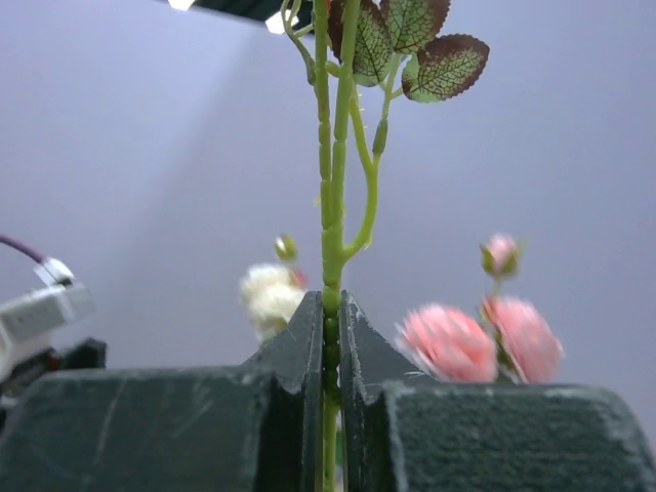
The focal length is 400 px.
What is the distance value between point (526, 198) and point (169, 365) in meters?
0.607

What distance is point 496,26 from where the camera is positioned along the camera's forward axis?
0.607 metres

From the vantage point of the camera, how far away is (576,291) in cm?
53.7

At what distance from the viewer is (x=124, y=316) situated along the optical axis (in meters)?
0.605

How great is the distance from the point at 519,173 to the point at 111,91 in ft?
2.012

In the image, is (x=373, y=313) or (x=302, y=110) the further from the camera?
(x=373, y=313)

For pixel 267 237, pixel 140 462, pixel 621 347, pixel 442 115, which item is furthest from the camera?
pixel 267 237

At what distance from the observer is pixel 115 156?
594mm

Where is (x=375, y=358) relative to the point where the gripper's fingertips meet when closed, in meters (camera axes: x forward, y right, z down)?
(-0.065, 0.010, 0.004)

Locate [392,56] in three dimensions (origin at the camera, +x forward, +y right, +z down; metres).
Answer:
(0.121, 0.017, -0.059)

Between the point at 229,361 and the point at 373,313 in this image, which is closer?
the point at 229,361

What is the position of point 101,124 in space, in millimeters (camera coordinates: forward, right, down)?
(584, -343, -187)

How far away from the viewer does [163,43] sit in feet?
2.066

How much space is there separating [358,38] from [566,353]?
57.3 cm

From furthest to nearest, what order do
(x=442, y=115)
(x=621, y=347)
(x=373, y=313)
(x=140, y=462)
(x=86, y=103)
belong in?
(x=373, y=313)
(x=442, y=115)
(x=86, y=103)
(x=621, y=347)
(x=140, y=462)

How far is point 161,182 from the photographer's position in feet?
2.072

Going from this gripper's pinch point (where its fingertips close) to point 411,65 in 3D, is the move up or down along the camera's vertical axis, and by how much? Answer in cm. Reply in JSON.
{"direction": "up", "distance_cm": 7.6}

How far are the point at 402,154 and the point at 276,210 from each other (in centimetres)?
25.5

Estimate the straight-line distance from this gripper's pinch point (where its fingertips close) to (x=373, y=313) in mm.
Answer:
695

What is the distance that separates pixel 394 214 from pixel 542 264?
285mm

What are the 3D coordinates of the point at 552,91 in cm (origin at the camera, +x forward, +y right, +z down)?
(55.2, 30.0, -22.2)

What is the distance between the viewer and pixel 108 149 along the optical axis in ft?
1.931

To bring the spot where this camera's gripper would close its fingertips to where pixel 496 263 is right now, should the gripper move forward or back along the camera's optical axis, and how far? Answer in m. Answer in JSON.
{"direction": "forward", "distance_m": 0.154}

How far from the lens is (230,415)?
0.032m

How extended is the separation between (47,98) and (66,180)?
0.113 metres

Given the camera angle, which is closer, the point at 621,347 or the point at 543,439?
the point at 543,439

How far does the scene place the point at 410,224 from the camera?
0.739 m
